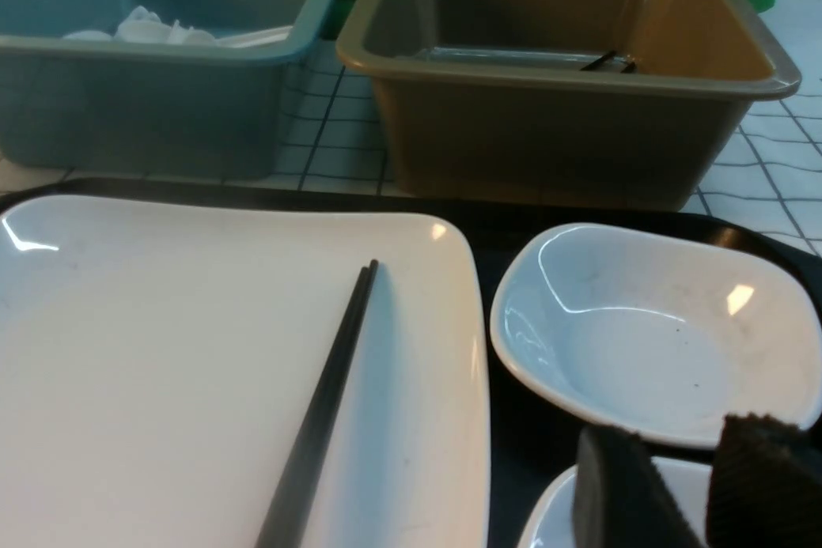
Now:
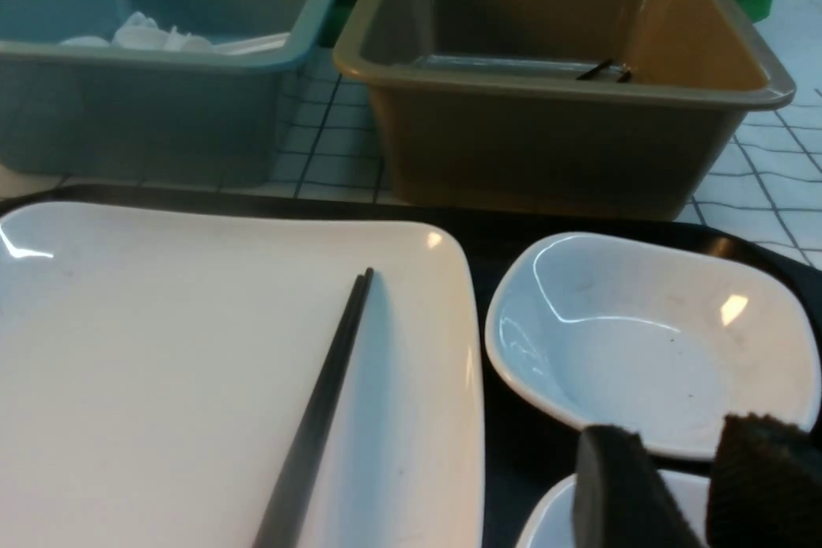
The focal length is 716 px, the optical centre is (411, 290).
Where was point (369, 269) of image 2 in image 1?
[374, 261]
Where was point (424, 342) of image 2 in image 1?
[429, 334]
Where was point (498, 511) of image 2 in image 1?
[503, 500]
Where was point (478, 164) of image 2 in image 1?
[482, 156]
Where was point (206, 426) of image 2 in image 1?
[212, 418]
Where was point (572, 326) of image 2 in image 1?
[577, 317]
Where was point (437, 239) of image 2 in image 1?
[442, 230]
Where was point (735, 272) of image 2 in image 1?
[741, 262]
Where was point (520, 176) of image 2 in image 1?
[524, 167]
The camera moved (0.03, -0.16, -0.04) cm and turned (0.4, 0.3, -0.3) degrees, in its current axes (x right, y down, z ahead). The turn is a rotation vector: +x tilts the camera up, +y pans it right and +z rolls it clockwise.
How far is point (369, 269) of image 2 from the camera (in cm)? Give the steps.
Same point in image 1: (374, 261)
Lens distortion: small
With the camera's turn undone = (374, 261) rotated by (-0.4, -0.3, 0.3) degrees = (370, 266)
Shift in y = 266 - 269 = -3 px, too small to triangulate
Depth ≈ 35.8 cm
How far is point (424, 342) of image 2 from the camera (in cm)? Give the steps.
Same point in image 1: (429, 334)
Lens distortion: small
With the camera's turn undone = (429, 334) rotated by (-0.4, -0.3, 0.3) degrees = (425, 339)
Shift in y = 339 - 342 = -3 px, too small to triangulate
Depth ≈ 31.9 cm
